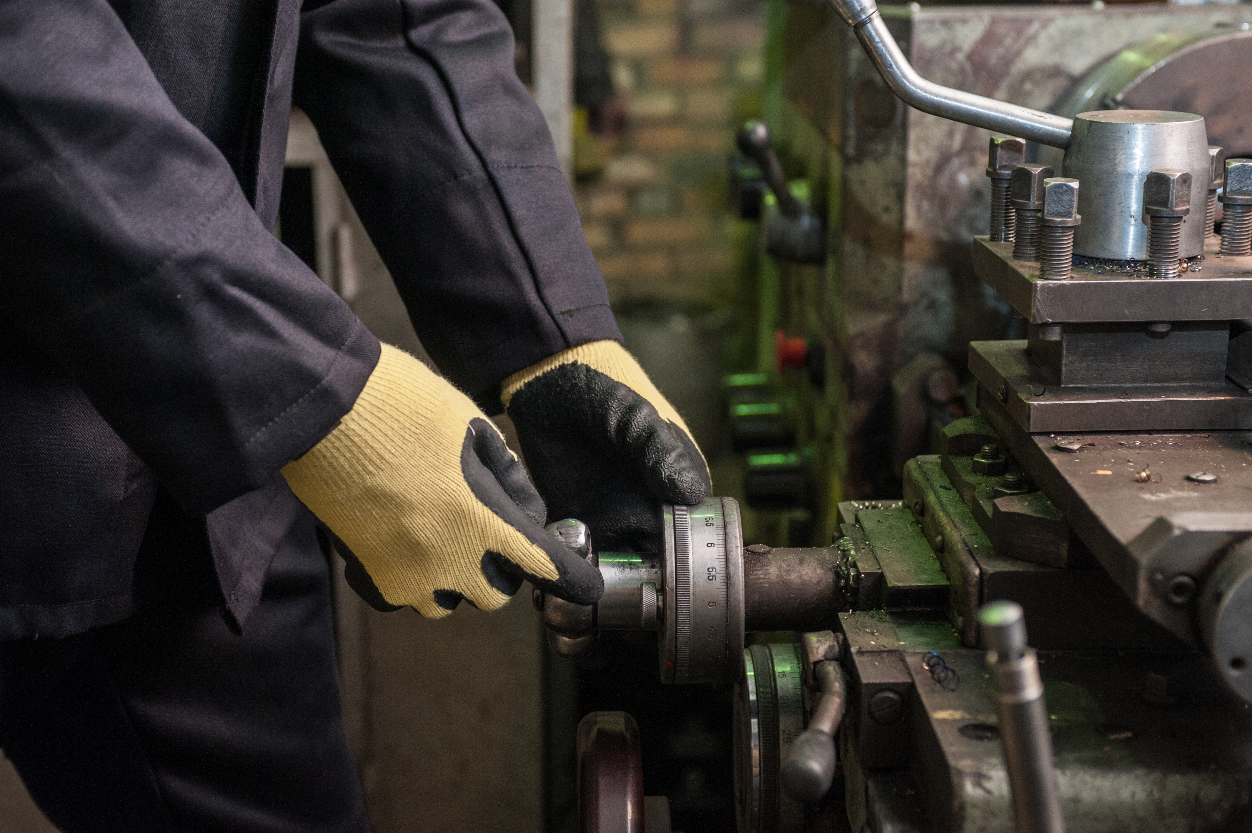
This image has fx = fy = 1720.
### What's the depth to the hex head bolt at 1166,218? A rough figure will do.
about 0.86 meters

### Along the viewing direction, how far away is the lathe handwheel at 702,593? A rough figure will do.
about 0.93 meters

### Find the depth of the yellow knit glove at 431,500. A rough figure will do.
about 0.93 meters

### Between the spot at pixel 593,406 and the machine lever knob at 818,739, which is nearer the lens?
the machine lever knob at 818,739

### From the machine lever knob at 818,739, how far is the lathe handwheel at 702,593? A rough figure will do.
about 0.16 meters

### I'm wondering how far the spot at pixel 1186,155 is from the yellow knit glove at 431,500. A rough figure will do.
about 0.43 meters

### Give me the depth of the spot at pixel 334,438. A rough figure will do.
about 0.90 meters

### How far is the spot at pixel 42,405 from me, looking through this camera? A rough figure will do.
about 0.96 meters

